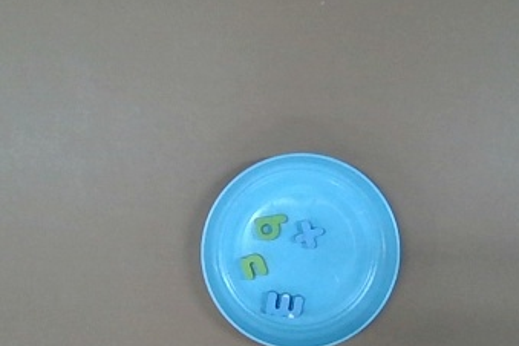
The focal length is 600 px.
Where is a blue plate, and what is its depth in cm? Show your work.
Position in the image: (299, 251)
Endpoints: (201, 251), (398, 251)
Apparent size = 398 - 201 = 197 px
Actual size ≈ 19.9 cm
Distance from the camera = focal length · actual size / apparent size = 600 · 19.9 / 197 = 60.6 cm
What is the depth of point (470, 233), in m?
0.626
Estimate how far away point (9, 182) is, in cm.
60.5
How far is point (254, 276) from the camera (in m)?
0.614
